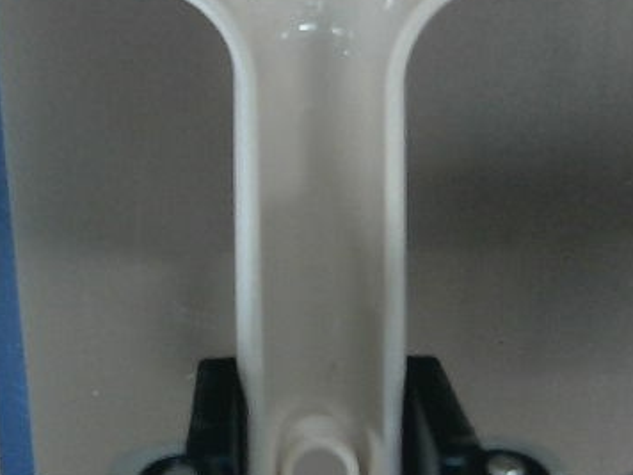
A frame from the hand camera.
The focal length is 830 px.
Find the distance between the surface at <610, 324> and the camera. 9 in
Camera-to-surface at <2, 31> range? 8 in
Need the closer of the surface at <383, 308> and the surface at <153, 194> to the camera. the surface at <383, 308>
